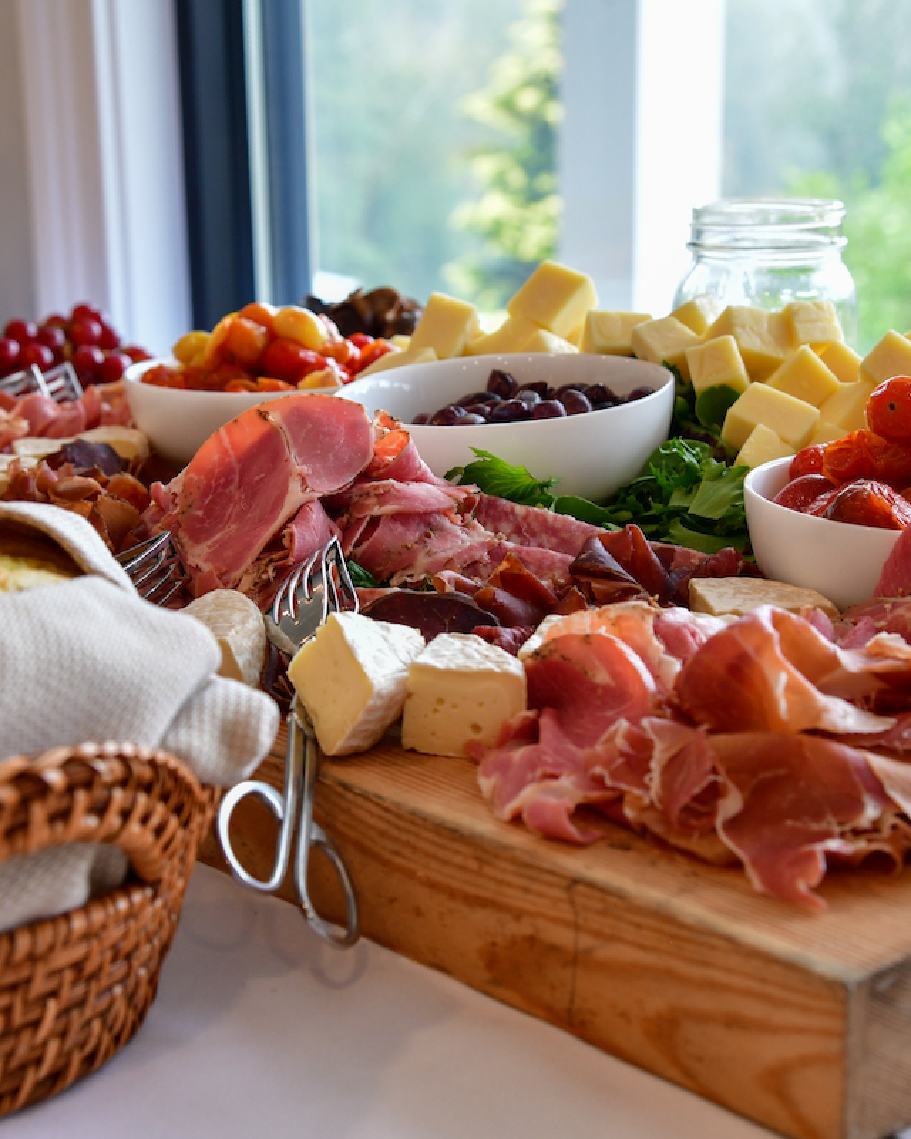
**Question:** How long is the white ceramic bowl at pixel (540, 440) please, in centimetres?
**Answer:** The estimate for the length of the white ceramic bowl at pixel (540, 440) is 17.1 centimetres.

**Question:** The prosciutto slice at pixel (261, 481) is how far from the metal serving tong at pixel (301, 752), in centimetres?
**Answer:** The actual distance between the metal serving tong at pixel (301, 752) and the prosciutto slice at pixel (261, 481) is close to 15.8 centimetres.

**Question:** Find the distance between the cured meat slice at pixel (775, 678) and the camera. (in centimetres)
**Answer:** Seen from the camera, the cured meat slice at pixel (775, 678) lies at a depth of 61.1 centimetres.

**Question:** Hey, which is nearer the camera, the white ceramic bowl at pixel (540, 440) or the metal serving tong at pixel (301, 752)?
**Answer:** In the comparison between the white ceramic bowl at pixel (540, 440) and the metal serving tong at pixel (301, 752), the closer to the camera is the metal serving tong.

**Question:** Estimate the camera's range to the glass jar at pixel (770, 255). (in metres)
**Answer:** The glass jar at pixel (770, 255) appears at a camera distance of 1.029 metres.

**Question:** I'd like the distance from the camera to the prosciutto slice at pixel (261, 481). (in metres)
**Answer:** The distance between the lens and the prosciutto slice at pixel (261, 481) is 0.766 metres.

